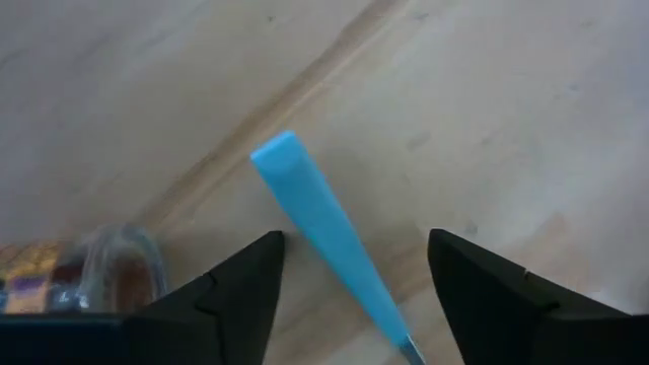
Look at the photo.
the blue handle at pixel [319, 228] camera depth - 10 centimeters
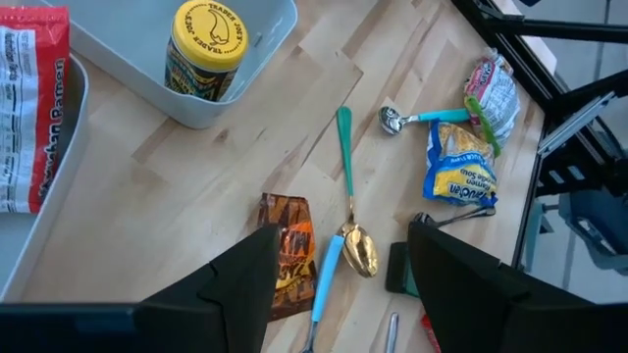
the green-handled spoon at pixel [344, 147] camera depth - 38 centimeters
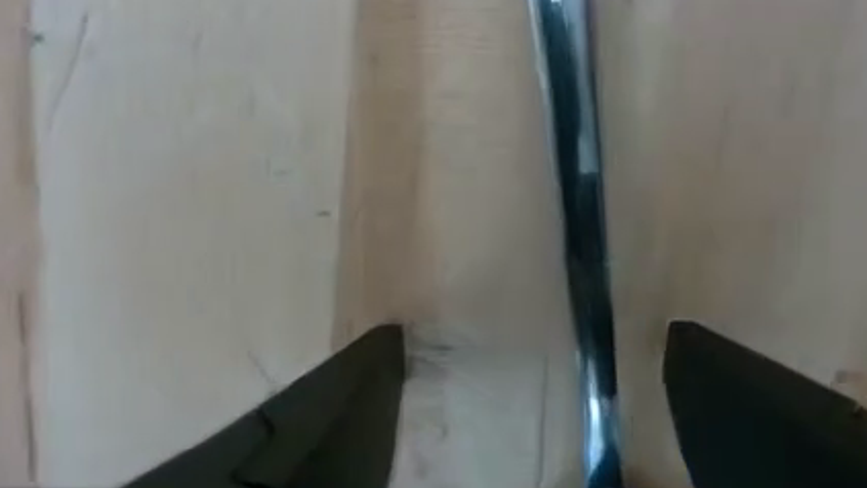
the spoon at pixel [570, 167] camera depth - 10 centimeters
